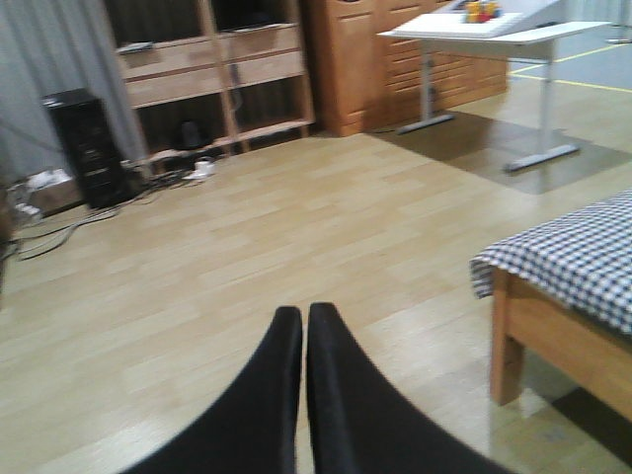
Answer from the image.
Tell me the distance from the viewpoint to the spot at (77,415).
a: 1.4 m
b: 3.8 m
c: 2.3 m
a
Estimate the distance between the camera and the spot at (122,291).
a: 2.8 m
b: 4.2 m
c: 6.1 m
d: 1.9 m
d
Give me the direct distance from the spot at (77,415) to the spot at (380,182).
a: 0.2 m
b: 0.8 m
c: 0.4 m
d: 1.8 m
d
What depth does the camera see the spot at (238,211) at?
a: 2.5 m
b: 3.9 m
a
How far off is the spot at (538,161) from whoever took this picture?
a: 2.5 m
b: 1.4 m
a
Judging from the image, how far is the spot at (490,164) from the spot at (538,161)?
a: 0.5 m
b: 0.2 m
b
Can you tell how far the spot at (380,182) is from the camera?
a: 1.6 m
b: 2.6 m
c: 4.2 m
b
Tell me how far into the scene the spot at (490,164) sits, measured from the camera.
a: 5.1 m
b: 10.0 m
c: 2.6 m
d: 19.7 m
c
